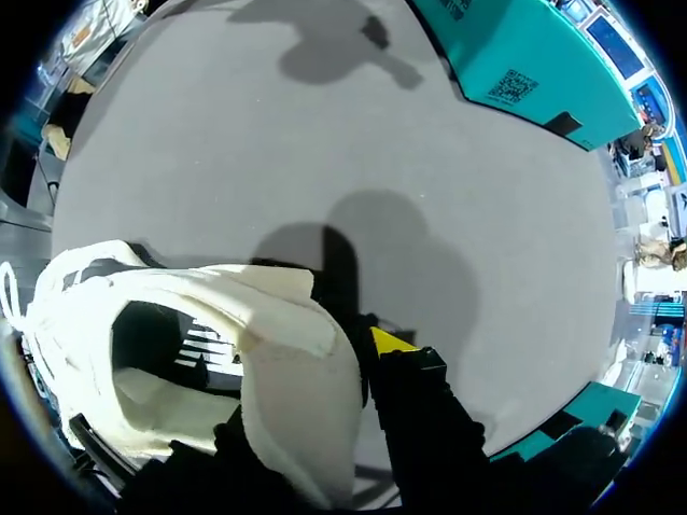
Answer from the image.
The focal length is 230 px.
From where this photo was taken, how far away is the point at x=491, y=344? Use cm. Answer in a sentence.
The point at x=491, y=344 is at a depth of 15.1cm.

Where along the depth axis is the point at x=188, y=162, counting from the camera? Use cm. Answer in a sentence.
The distance between the lens and the point at x=188, y=162 is 14.4cm.

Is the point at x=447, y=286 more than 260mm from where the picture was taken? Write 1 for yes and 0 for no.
0

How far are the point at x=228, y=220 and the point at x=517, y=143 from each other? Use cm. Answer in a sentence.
distance from the point at x=228, y=220 to the point at x=517, y=143 is roughly 27.3cm

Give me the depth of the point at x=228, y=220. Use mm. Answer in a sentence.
From where the picture was taken, the point at x=228, y=220 is about 145mm away.

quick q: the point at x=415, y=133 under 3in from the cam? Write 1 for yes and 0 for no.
0

